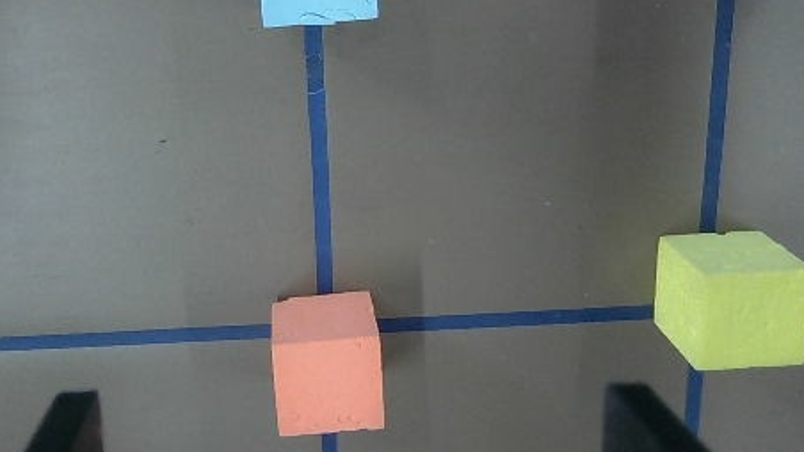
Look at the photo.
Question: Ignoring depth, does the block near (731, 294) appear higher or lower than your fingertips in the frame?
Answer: Higher

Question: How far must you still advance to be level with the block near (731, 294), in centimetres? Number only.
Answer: 28.5

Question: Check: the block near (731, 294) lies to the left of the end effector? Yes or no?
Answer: No

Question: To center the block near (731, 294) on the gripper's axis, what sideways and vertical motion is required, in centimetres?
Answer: right: 23.0, then down: 7.6

